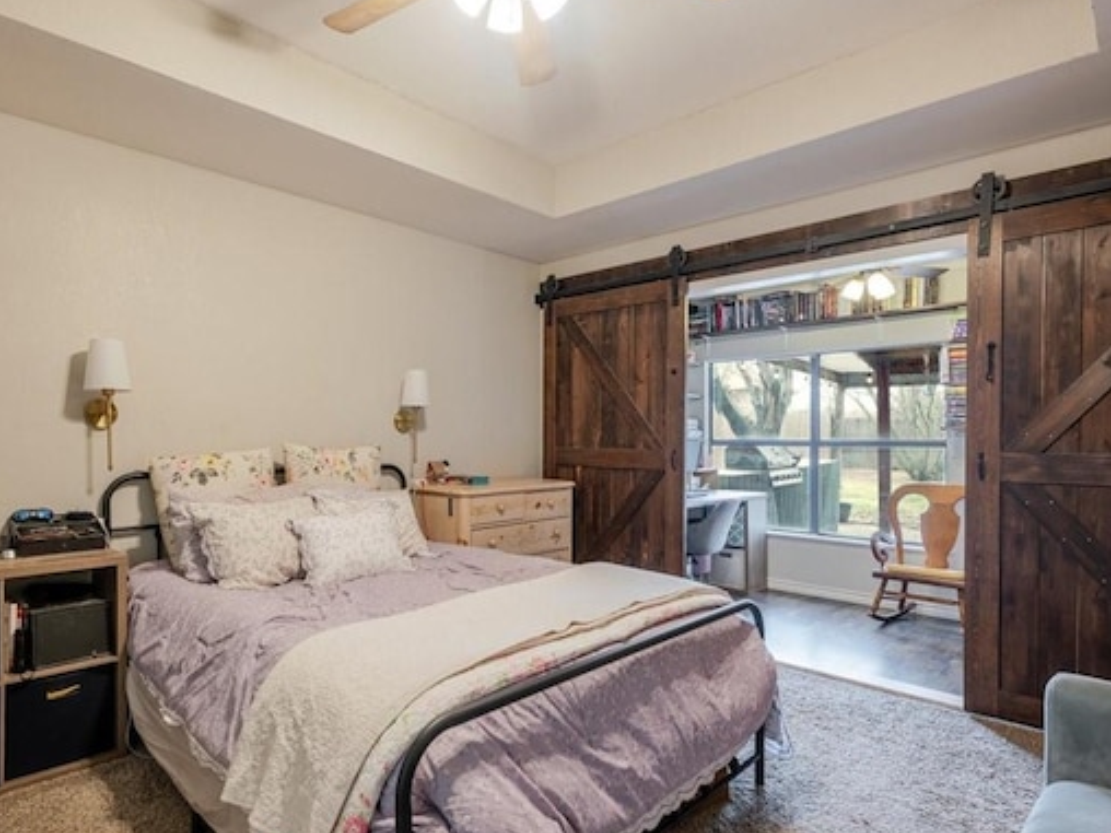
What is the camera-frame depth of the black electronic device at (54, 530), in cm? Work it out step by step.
Edge pixels: (0, 534), (108, 534)
True size across the line of sight ≈ 42.6 cm
Size in the image = 108 - 0 = 108 px
Focal length ≈ 670 px
Distance from the camera = focal length · true size / size in the image = 670 · 42.6 / 108 = 264.3 cm
